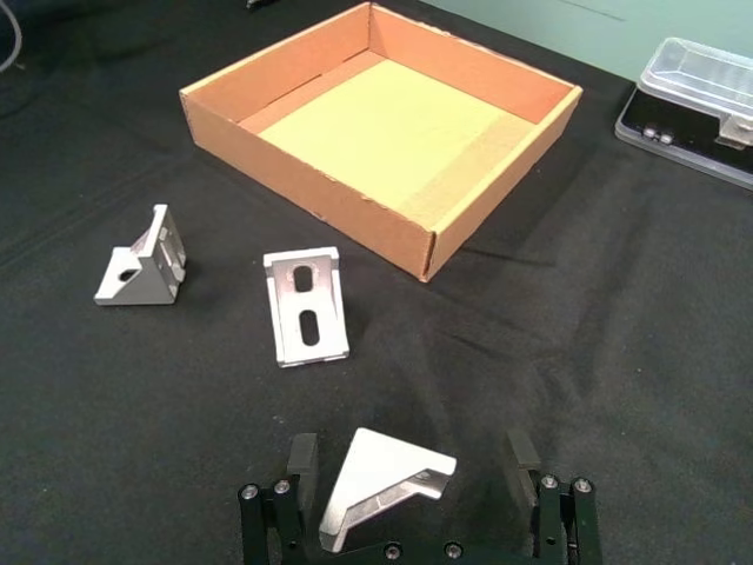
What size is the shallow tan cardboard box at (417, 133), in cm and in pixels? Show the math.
Actual span ≈ 20.6 cm
Edges: (271, 45), (510, 190)
Span in pixels = √((510 − 271)² + (190 − 45)²) = 280 px
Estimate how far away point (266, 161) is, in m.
0.29
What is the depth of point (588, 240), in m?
0.30
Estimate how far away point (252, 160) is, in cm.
29.7
